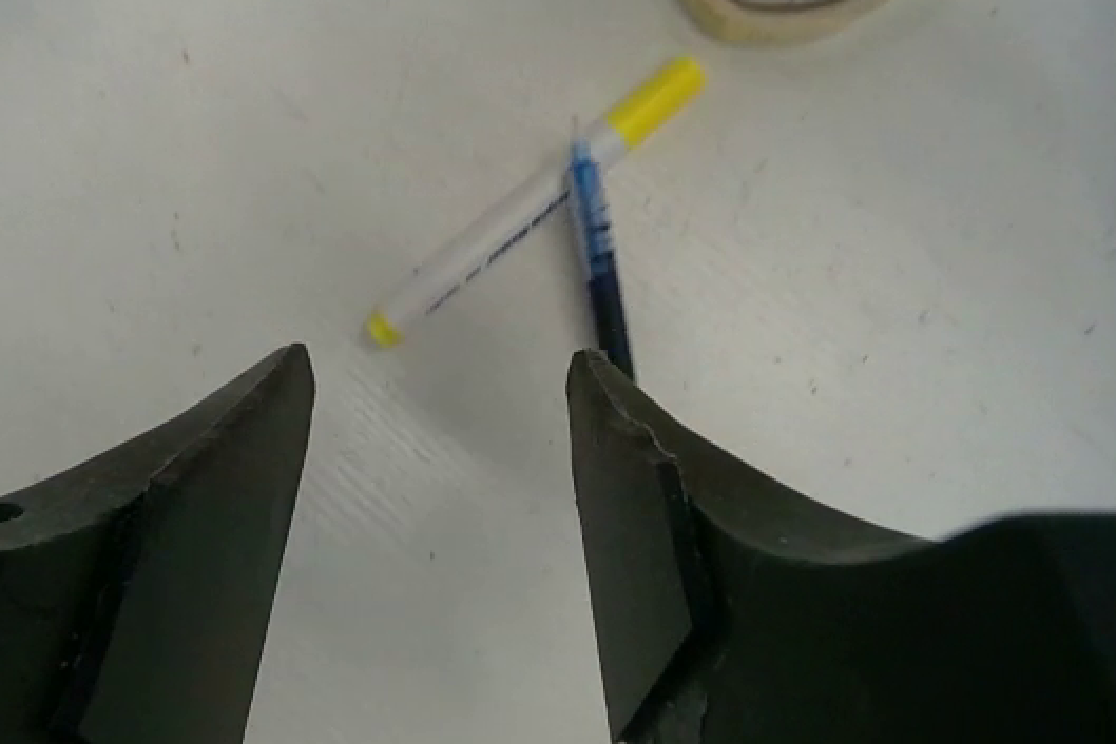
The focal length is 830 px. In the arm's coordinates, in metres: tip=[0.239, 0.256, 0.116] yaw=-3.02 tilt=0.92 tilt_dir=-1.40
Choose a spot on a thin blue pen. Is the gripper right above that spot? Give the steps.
Thin blue pen: pixel (583, 178)
Going straight down, the gripper lands at: (473, 340)
Offset right in the image ≈ 0.032 m
Offset up in the image ≈ 0.048 m
Image right, in the arm's axes = (cos(yaw), sin(yaw)) = (cos(-3.02), sin(-3.02)) = (-0.993, -0.121)
Image up, in the arm's axes = (-sin(yaw), cos(yaw)) = (0.121, -0.993)
Move = offset right × image right + offset up × image up = 0.032 × (-0.993, -0.121) + 0.048 × (0.121, -0.993) = (-0.026, -0.052) m
New position = tip + move = (0.239, 0.256) + (-0.026, -0.052) = (0.213, 0.204) m
Distance to move = √((-0.026)² + (-0.052)²) = 0.058 m
Lined up (within 0.02 m)? 0.058 ≥ 0.02, so no
